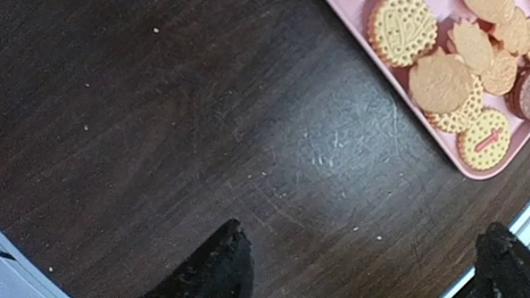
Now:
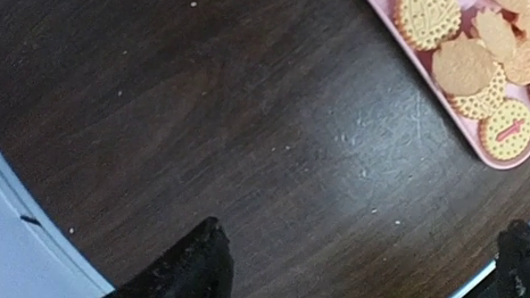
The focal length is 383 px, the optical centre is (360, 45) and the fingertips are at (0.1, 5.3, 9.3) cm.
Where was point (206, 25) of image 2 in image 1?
[171, 52]
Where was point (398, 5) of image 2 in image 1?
[372, 21]
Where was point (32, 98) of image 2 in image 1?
out of view
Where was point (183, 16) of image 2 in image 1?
[146, 43]
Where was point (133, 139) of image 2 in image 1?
[104, 175]
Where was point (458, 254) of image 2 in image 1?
[441, 262]
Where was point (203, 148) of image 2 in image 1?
[177, 180]
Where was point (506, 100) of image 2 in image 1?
[484, 111]
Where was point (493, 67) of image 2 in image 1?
[471, 81]
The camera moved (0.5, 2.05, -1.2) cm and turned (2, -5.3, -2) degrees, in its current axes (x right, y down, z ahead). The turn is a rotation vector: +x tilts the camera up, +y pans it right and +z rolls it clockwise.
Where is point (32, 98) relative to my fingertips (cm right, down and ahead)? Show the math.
Match in image 1: out of view, so can't triangulate
Depth by eye ≈ 19.1 cm
Right of the camera ≈ -22.1 cm
Down from the camera ≈ 3.5 cm
Offset = (right, down, depth) − fingertips = (-22.1, 3.5, 19.1) − (0.1, 5.3, 9.3) = (-22.2, -1.8, 9.8) cm
Between the fingers? no
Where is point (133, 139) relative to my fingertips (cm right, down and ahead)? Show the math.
Match in image 1: (104, 175)
Lens distortion: too large to triangulate
Depth by eye ≈ 21.3 cm
Right of the camera ≈ -14.6 cm
Down from the camera ≈ 6.0 cm
Offset = (right, down, depth) − fingertips = (-14.6, 6.0, 21.3) − (0.1, 5.3, 9.3) = (-14.7, 0.7, 12.0) cm
Between the fingers? no
